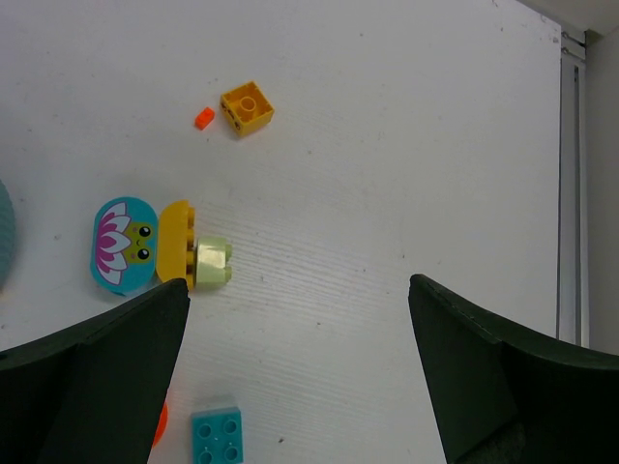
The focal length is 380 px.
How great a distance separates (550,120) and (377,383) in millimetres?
371

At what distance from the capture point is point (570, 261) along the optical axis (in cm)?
40.9

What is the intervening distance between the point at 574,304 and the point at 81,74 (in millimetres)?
504

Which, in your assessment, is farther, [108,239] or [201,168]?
[201,168]

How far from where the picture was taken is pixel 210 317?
278 mm

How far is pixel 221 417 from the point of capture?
24.6cm

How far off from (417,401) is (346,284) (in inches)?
4.36

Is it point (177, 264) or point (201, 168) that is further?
point (201, 168)

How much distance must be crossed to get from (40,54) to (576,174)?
55.2 cm

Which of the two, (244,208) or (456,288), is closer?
(244,208)

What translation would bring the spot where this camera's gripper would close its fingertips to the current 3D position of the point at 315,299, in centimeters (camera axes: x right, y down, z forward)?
(0.9, 3.2, 15.6)

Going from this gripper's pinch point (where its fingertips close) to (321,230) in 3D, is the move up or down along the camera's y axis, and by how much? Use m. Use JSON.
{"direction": "up", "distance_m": 0.023}

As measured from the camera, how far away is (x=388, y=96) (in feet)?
1.246

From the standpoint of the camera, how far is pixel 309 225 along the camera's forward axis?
0.319m

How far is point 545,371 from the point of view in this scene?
0.202 ft

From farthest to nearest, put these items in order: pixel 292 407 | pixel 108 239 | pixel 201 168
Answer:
pixel 201 168, pixel 292 407, pixel 108 239

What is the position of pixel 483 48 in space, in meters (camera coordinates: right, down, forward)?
(0.200, -0.217, 0.441)

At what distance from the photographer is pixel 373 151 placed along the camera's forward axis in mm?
358

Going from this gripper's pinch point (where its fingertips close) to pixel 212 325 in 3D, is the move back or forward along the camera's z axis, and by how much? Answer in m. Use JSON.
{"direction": "forward", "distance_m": 0.127}

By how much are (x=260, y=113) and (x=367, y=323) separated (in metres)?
0.193

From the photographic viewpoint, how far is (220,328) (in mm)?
278

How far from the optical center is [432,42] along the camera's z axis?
41.8 centimetres

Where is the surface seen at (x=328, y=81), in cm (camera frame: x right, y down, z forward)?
(1.6, -14.6, 36.2)

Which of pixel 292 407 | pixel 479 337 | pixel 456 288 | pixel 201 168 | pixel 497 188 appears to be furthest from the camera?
pixel 497 188

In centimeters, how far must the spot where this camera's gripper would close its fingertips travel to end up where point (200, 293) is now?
15.3

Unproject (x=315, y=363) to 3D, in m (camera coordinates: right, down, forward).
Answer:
(0.003, 0.099, 0.292)

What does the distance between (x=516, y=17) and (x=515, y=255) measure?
31.4cm
